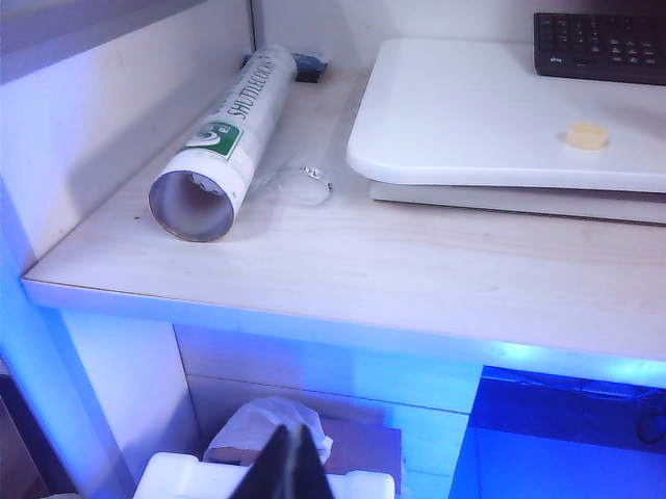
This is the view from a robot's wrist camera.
What is the depth value of the white rolled tube seen at (224, 140) (centimetres)? Number only.
41.3
Left or right of the gripper: the white rolled tube seen at (224, 140)?
left
